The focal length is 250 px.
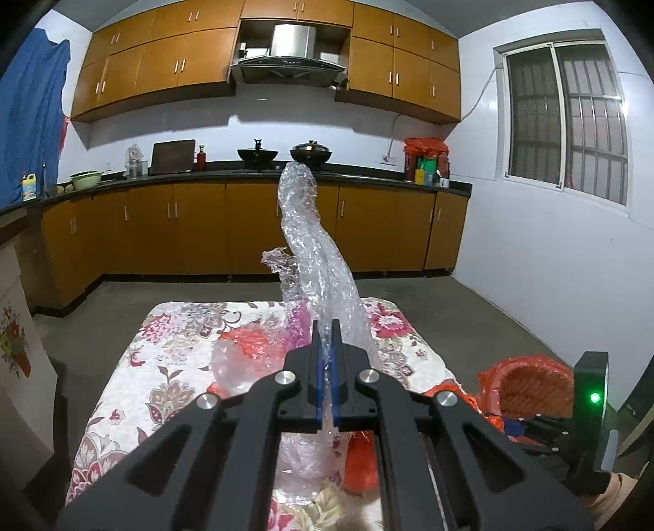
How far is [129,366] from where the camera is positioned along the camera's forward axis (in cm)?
29.5

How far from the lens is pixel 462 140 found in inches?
72.87

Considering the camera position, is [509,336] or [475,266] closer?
[509,336]

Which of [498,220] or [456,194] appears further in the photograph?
[456,194]

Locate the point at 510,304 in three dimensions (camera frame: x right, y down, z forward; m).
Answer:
(1.371, 0.282, 1.472)

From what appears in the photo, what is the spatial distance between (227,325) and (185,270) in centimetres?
141.8

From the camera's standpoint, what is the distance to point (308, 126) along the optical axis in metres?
1.939

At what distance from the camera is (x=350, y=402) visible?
7.0cm

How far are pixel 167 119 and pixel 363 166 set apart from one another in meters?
1.879

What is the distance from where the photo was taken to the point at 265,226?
1.630 m

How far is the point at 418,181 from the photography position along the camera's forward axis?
2.088 meters

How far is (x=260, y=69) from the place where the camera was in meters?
1.395

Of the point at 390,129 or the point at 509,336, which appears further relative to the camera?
the point at 390,129

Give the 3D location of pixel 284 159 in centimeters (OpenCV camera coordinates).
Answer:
(-35.1, -92.0, 199.0)

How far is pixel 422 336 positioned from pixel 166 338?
1.275m

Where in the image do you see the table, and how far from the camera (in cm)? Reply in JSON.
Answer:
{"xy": [163, 355], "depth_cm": 34.0}

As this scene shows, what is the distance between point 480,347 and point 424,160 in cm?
168.5

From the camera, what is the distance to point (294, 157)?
5.798 ft
